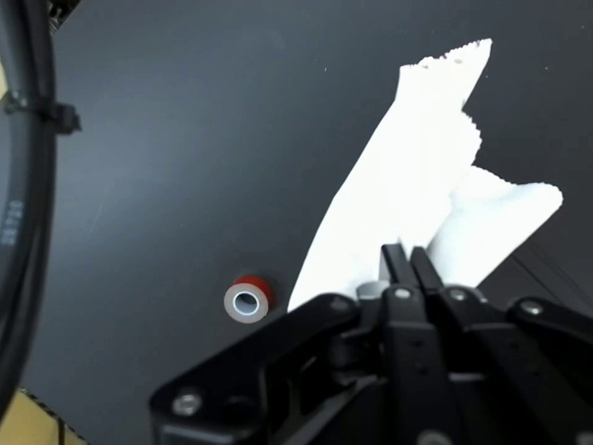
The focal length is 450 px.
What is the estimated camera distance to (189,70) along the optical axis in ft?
1.576

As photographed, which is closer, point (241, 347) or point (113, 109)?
point (241, 347)

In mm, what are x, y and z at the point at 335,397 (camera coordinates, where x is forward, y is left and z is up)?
(118, -10, -46)

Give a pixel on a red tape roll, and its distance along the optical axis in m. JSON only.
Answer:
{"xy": [247, 300], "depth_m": 0.543}

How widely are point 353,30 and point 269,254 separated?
0.258 meters

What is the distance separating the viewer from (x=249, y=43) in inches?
18.25

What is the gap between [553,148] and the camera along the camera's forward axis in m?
0.452

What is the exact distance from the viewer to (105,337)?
1.975 feet

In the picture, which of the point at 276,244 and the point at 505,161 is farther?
the point at 276,244

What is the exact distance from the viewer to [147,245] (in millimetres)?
551

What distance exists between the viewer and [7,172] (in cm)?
54.7

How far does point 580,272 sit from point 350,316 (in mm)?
483

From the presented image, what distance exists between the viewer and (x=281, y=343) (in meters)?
0.103

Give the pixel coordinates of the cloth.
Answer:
(383, 179)

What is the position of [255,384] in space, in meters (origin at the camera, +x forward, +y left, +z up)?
(0.092, 0.008, -0.033)

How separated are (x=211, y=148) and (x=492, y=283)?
0.352m

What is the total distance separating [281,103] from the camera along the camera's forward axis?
1.565 feet

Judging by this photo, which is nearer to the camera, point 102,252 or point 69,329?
point 102,252

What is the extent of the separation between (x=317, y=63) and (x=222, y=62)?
0.323 ft
